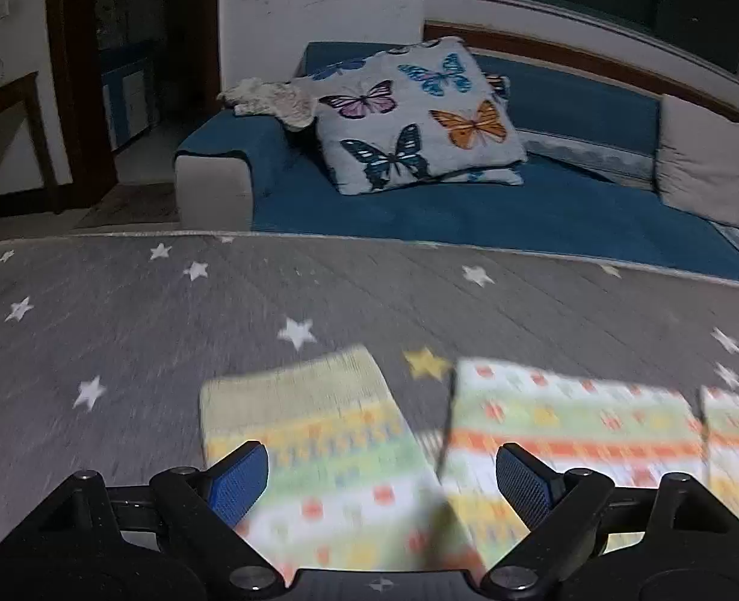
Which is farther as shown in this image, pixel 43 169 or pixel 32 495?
pixel 43 169

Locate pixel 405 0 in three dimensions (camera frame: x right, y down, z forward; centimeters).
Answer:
(12.1, -112.9, 140.4)

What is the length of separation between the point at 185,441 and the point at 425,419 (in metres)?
0.129

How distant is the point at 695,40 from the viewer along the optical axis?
1800 mm

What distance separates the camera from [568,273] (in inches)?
14.02

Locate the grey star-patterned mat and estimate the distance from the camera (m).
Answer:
(110,309), 0.293 m

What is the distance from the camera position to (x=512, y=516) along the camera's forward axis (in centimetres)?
18.7

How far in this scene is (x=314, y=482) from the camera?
195 millimetres

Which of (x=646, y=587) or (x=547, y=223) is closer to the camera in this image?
(x=646, y=587)

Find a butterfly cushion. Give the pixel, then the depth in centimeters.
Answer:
[417,117], 121.5 centimeters

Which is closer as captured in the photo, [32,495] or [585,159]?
[32,495]

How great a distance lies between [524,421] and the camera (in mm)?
227

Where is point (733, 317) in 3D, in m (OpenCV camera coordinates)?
(0.354, 0.007, 0.330)

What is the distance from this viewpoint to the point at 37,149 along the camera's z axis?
1.688 m

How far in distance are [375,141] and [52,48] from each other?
1655 millimetres

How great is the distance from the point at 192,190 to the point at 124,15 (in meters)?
3.056

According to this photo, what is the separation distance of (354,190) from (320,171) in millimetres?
156

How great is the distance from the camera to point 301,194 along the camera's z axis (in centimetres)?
115.5

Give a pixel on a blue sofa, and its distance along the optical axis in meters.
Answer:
[501, 213], 1.147 meters

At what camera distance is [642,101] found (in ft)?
4.570
